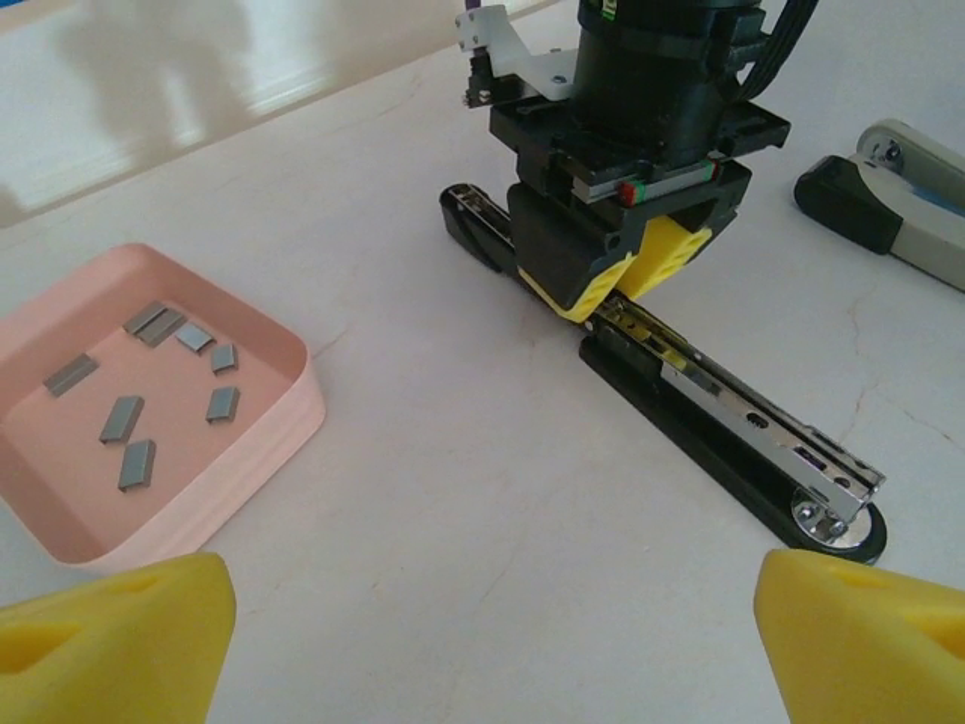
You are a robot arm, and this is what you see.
how much left or right till im lined up with the salmon-pink box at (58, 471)
(Unit: mm) Digits only. Count left as positive.
Answer:
220
How far past the fingertips, in the pointing direction, is the salmon-pink box, in mm? Digits only.
Answer:
175
